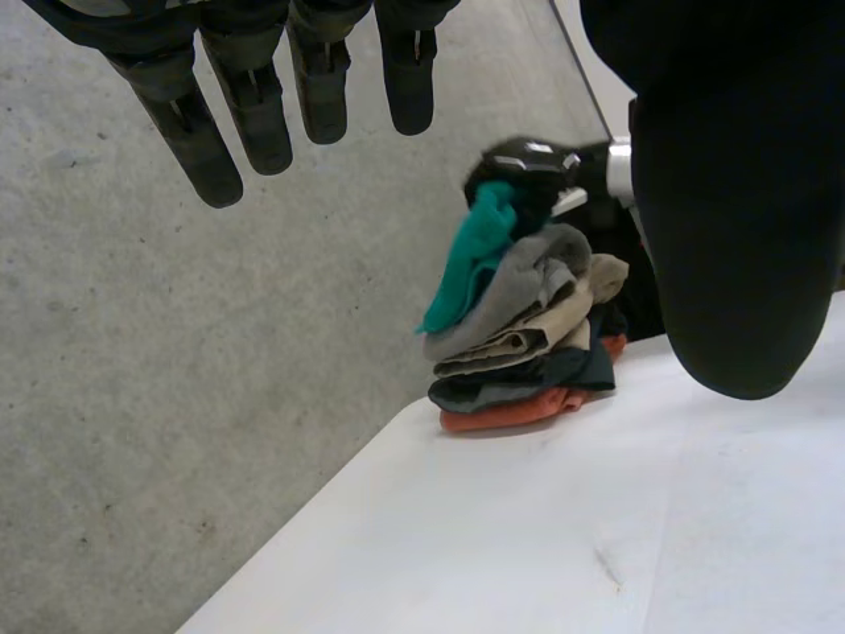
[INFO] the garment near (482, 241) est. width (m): 0.051
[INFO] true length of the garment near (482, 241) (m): 0.196
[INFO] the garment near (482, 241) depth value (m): 0.555
